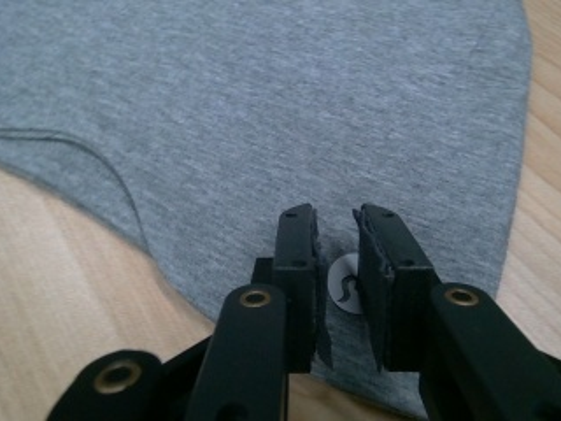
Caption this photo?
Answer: Robot gripper above a folded grey cloth
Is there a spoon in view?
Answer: No, there is no spoon in view.
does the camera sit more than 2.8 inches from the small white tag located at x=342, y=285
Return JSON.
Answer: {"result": true}
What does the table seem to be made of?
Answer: Light-colored wood
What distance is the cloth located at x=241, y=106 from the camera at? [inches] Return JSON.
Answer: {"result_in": 5.1}
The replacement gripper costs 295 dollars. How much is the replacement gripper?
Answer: The replacement gripper costs 295 dollars.
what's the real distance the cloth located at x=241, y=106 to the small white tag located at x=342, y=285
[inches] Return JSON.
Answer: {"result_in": 2.8}
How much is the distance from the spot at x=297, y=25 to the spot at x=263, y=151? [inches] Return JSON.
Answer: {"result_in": 2.4}
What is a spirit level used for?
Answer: A spirit level is used to check whether a surface is perfectly horizontal or vertical.
